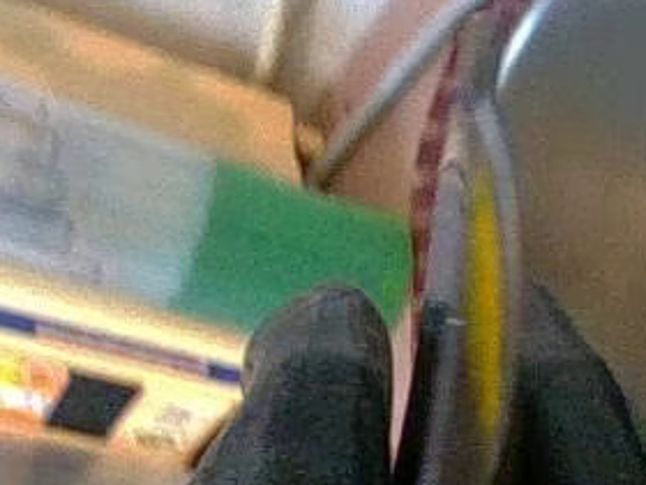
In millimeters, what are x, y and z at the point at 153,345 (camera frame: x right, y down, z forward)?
(-66, 40, 357)

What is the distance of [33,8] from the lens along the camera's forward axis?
0.423 metres

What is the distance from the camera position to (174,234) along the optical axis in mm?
307

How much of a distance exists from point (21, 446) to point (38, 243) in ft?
0.510

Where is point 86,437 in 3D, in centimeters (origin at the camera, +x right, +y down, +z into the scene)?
(-10.8, 8.9, 42.1)

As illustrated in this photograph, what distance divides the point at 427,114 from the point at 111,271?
0.139m

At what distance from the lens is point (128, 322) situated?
345 millimetres

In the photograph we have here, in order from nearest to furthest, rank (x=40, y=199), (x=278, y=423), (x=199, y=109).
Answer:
(x=278, y=423) → (x=40, y=199) → (x=199, y=109)

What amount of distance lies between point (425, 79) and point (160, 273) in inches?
5.38

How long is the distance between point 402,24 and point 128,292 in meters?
0.178

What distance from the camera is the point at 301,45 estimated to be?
1.491ft

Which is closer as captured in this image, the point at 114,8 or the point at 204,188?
the point at 204,188

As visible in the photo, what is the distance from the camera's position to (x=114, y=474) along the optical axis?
425mm

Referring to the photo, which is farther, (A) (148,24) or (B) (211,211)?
(A) (148,24)

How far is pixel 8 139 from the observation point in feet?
0.949

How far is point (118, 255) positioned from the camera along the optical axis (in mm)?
302

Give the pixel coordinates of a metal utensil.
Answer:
[446,259]

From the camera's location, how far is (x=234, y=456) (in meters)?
0.065
